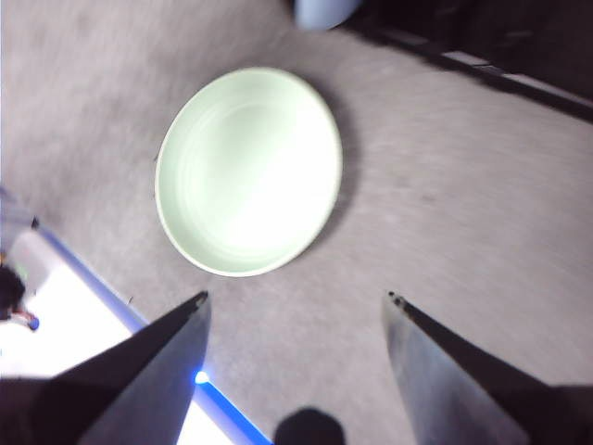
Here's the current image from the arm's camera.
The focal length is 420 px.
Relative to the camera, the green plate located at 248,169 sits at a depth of 416 mm.
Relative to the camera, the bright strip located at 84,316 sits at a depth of 478 mm.
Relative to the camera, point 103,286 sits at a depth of 475 mm.
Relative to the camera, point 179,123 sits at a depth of 426 mm.
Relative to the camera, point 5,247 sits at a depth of 547 mm.
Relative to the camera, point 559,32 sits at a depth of 316 mm.
